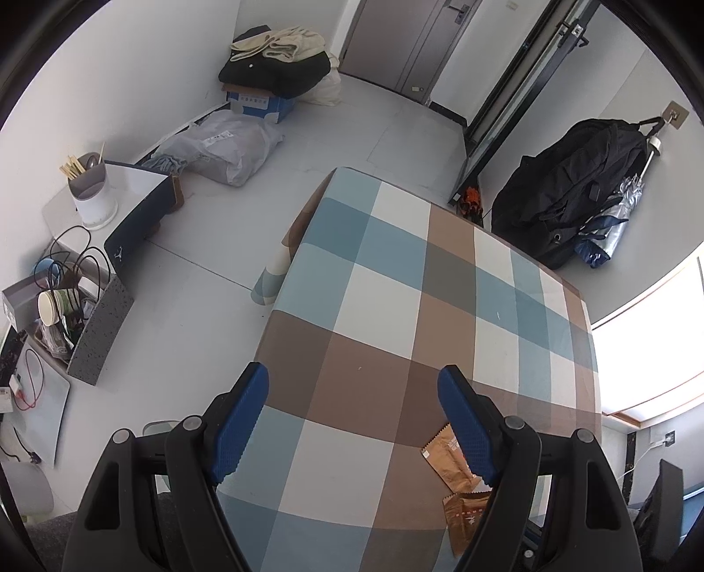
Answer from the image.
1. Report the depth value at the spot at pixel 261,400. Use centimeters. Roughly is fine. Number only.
10
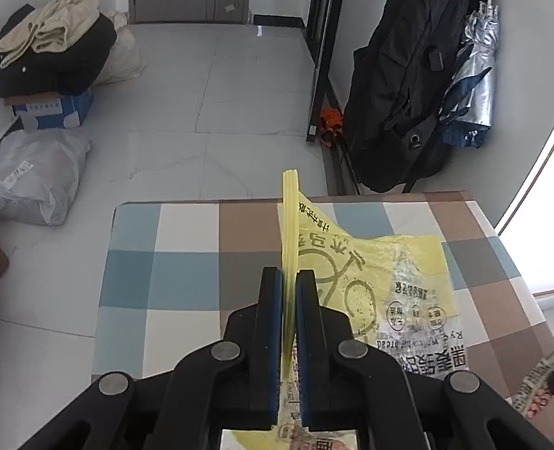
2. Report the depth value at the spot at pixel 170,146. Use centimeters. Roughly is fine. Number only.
115
